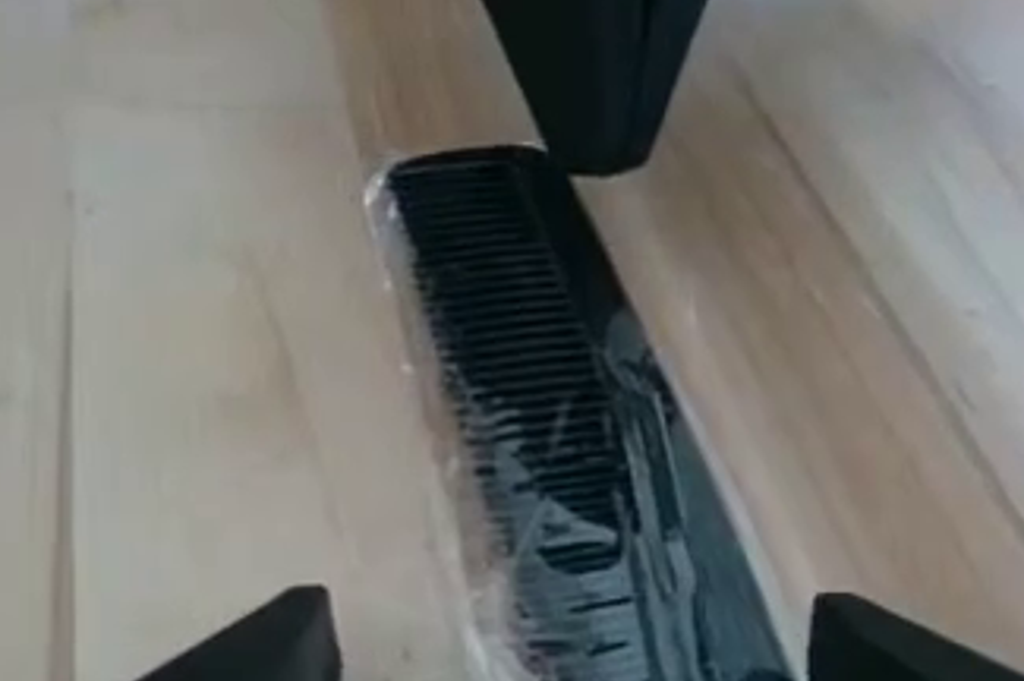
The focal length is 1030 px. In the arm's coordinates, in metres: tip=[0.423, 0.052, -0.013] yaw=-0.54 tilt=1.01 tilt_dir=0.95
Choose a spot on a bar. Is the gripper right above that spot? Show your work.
Bar: pixel (549, 427)
Where the gripper would land: (554, 674)
Offset right in the image: about 0.001 m
Offset up in the image: about 0.035 m
Image right, in the arm's axes = (cos(yaw), sin(yaw)) = (cos(-0.54), sin(-0.54)) = (0.858, -0.514)
Image up, in the arm's axes = (-sin(yaw), cos(yaw)) = (0.514, 0.858)
Move = offset right * image right + offset up * image up = 0.001 * (0.858, -0.514) + 0.035 * (0.514, 0.858) = (0.019, 0.030) m
New position = tip + move = (0.423, 0.052) + (0.019, 0.030) = (0.442, 0.082) m
Distance to move = sqrt(0.019^2 + 0.030^2) = 0.036 m
Lined up (within 0.02 m)? 0.036 >= 0.02, so no
